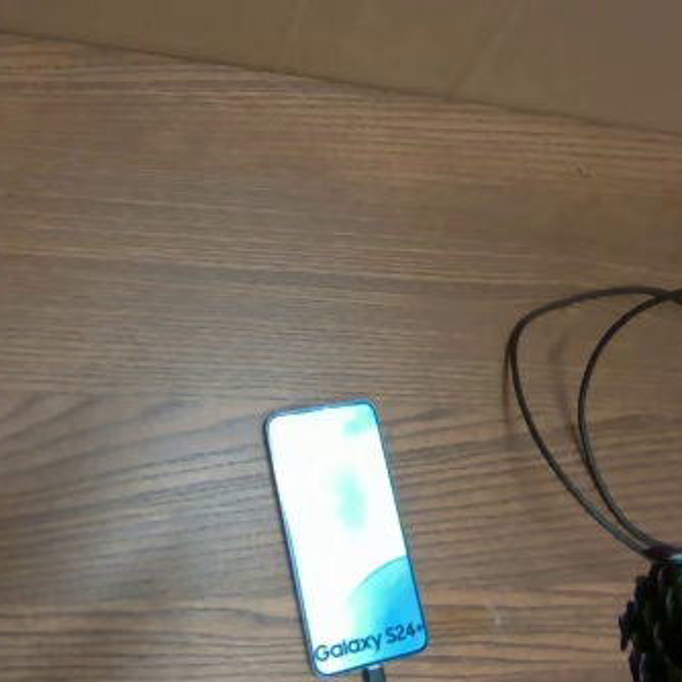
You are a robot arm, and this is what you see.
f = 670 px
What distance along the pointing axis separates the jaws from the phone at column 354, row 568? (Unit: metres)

0.237 metres

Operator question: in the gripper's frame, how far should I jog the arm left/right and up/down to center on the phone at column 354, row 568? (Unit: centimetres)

right: 5.0 centimetres, down: 21.4 centimetres

